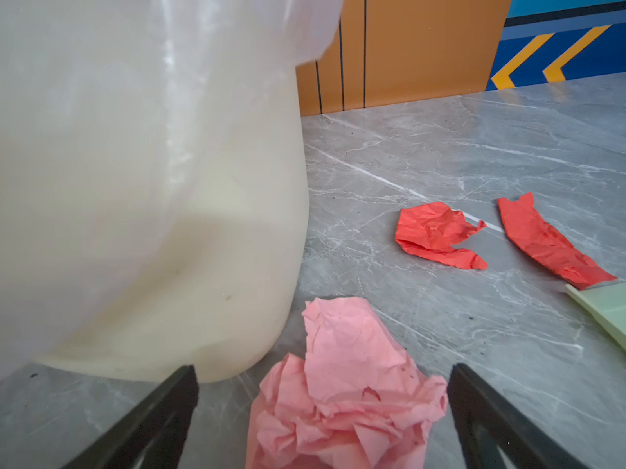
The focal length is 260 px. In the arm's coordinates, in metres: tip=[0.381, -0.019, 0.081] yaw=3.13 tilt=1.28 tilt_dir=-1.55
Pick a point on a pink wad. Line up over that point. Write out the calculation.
Pink wad: at (347, 390)
Spot straight below the gripper: (330, 416)
Gap right in the image ≈ 0.008 m
Gap up in the image ≈ 0.011 m
Image right, in the arm's axes = (cos(yaw), sin(yaw)) = (cos(3.13), sin(3.13)) = (-1.000, 0.012)
Image up, in the arm's axes = (-sin(yaw), cos(yaw)) = (-0.012, -1.000)
Move = gap right × image right + gap up × image up = 0.008 × (-1.000, 0.012) + 0.011 × (-0.012, -1.000) = (-0.008, -0.011) m
Goal = tip + move = (0.381, -0.019) + (-0.008, -0.011) = (0.373, -0.030) m
Distance to move = √((-0.008)² + (-0.011)²) = 0.014 m
Lined up already (within 0.02 m)? 0.014 < 0.02, so yes
